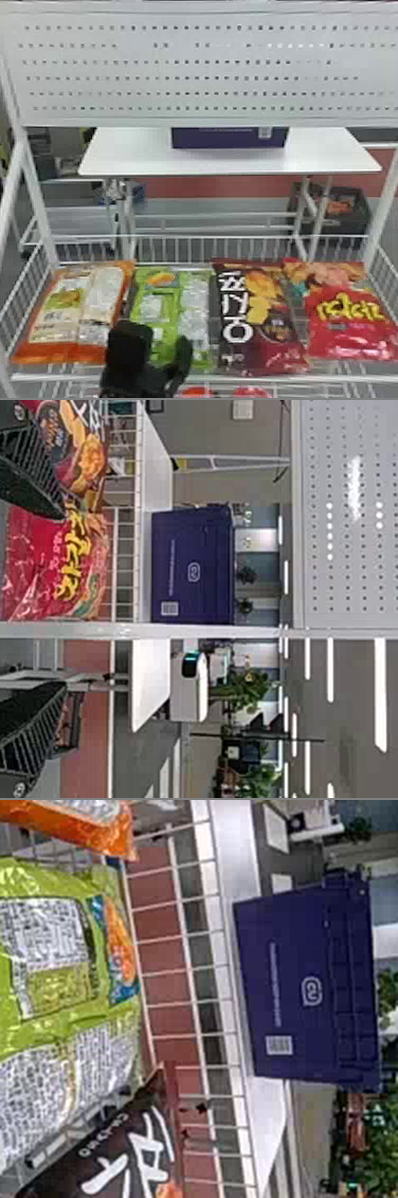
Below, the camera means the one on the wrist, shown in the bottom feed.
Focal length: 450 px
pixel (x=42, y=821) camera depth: 9.3 inches
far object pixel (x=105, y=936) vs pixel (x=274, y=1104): pixel (x=274, y=1104)
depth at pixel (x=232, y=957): 46.2 inches
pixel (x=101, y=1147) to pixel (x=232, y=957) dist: 37.2 inches
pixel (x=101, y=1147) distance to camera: 10.2 inches
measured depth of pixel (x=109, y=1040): 11.7 inches
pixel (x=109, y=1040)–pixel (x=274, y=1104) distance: 49.9 inches
